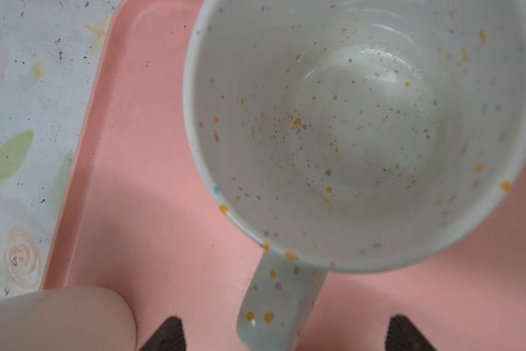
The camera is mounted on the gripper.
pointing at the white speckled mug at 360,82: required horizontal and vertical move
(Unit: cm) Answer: 3.9 centimetres right and 4.8 centimetres up, roughly.
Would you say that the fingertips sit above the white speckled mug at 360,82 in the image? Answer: No.
